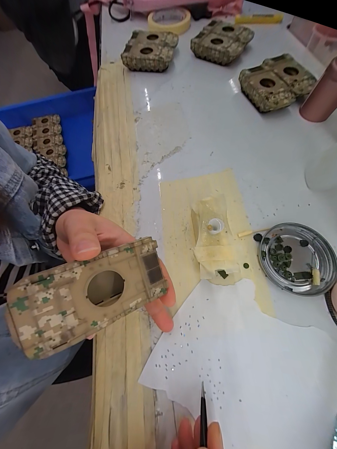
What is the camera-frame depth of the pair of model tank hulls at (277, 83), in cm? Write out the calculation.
Edge pixels: (246, 97), (307, 69)
Physical span parallel to the image plane ≈ 11.4 cm
Apparent span = √((307 - 246)² + (97 - 69)²) = 67 px
Focal length ≈ 170 px
Distance from the camera = focal length · physical span / apparent span = 170 · 11.4 / 67 = 28.9 cm
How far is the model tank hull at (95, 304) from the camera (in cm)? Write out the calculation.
Edge pixels: (8, 326), (162, 273)
Physical span parallel to the image plane ≈ 12.1 cm
Apparent span = √((162 - 8)² + (326 - 273)²) = 163 px
Distance from the camera = focal length · physical span / apparent span = 170 · 12.1 / 163 = 12.6 cm
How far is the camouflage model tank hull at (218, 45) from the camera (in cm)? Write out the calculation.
Edge pixels: (192, 38), (241, 53)
Physical span parallel to the image plane ≈ 10.4 cm
Apparent span = √((241 - 192)² + (53 - 38)²) = 51 px
Distance from the camera = focal length · physical span / apparent span = 170 · 10.4 / 51 = 34.7 cm
